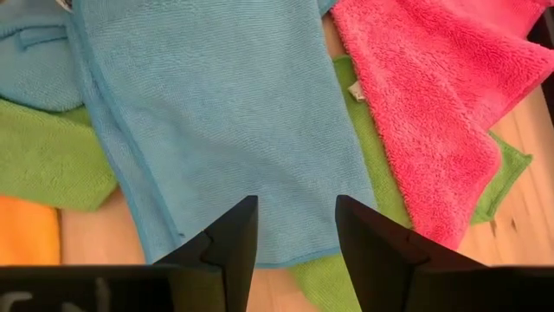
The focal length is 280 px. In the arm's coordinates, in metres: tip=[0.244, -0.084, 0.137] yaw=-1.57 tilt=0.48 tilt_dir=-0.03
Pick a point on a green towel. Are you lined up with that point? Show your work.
Green towel: at (56, 174)
Spot straight below the gripper: (286, 198)
Offset right in the picture ≈ -0.183 m
Offset up in the picture ≈ 0.018 m
Picture right, in the arm's axes = (cos(yaw), sin(yaw)) = (cos(-1.57), sin(-1.57)) = (0.001, -1.000)
Picture up, in the arm's axes = (-sin(yaw), cos(yaw)) = (1.000, 0.001)
Move = offset right × picture right + offset up × picture up = -0.183 × (0.001, -1.000) + 0.018 × (1.000, 0.001) = (0.018, 0.183) m
Goal = tip + move = (0.244, -0.084) + (0.018, 0.183) = (0.262, 0.099) m
Length of the move = √(0.018² + 0.183²) = 0.184 m
Lined up (within 0.02 m)? 0.184 ≥ 0.02, so no
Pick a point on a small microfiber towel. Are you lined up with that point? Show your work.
Small microfiber towel: at (210, 90)
Spot straight below the gripper: (286, 198)
Offset right in the picture ≈ -0.059 m
Offset up in the picture ≈ 0.083 m
Picture right, in the arm's axes = (cos(yaw), sin(yaw)) = (cos(-1.57), sin(-1.57)) = (0.001, -1.000)
Picture up, in the arm's axes = (-sin(yaw), cos(yaw)) = (1.000, 0.001)
Move = offset right × picture right + offset up × picture up = -0.059 × (0.001, -1.000) + 0.083 × (1.000, 0.001) = (0.083, 0.059) m
Goal = tip + move = (0.244, -0.084) + (0.083, 0.059) = (0.327, -0.025) m
Length of the move = √(0.083² + 0.059²) = 0.102 m
Lined up (within 0.02 m)? 0.102 ≥ 0.02, so no
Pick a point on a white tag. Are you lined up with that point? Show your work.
White tag: at (355, 89)
Spot straight below the gripper: (286, 198)
Offset right in the picture ≈ 0.062 m
Offset up in the picture ≈ 0.096 m
Picture right, in the arm's axes = (cos(yaw), sin(yaw)) = (cos(-1.57), sin(-1.57)) = (0.001, -1.000)
Picture up, in the arm's axes = (-sin(yaw), cos(yaw)) = (1.000, 0.001)
Move = offset right × picture right + offset up × picture up = 0.062 × (0.001, -1.000) + 0.096 × (1.000, 0.001) = (0.096, -0.062) m
Goal = tip + move = (0.244, -0.084) + (0.096, -0.062) = (0.340, -0.146) m
Length of the move = √(0.096² + (-0.062)²) = 0.114 m
Lined up (within 0.02 m)? 0.114 ≥ 0.02, so no
